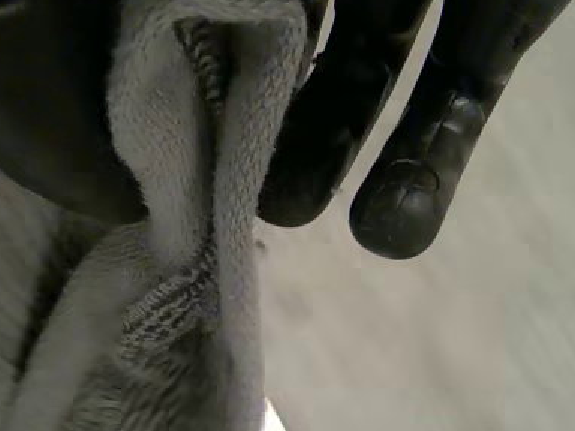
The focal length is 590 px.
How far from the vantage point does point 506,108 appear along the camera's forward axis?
20.89 inches

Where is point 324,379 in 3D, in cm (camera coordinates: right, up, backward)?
(3.5, -15.8, -56.7)

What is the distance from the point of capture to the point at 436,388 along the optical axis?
0.535m

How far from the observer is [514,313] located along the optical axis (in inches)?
20.43

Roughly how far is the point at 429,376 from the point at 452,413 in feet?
0.123

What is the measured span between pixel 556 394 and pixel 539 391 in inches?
0.48

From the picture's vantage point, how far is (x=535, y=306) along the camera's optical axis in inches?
20.25

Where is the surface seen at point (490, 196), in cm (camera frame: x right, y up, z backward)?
(17.1, 1.5, -53.1)

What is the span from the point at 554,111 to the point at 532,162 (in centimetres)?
4.4

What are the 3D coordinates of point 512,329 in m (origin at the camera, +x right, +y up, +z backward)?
(0.189, -0.098, -0.519)

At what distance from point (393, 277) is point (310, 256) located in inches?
3.14

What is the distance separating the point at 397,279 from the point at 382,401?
0.115m

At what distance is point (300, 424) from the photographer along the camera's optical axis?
57.3cm

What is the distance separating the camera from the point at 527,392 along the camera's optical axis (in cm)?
51.2

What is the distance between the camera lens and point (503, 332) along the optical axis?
20.49 inches

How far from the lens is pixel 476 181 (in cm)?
53.5

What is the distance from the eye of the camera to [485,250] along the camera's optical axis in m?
0.529

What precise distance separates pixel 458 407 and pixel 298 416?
0.488 ft
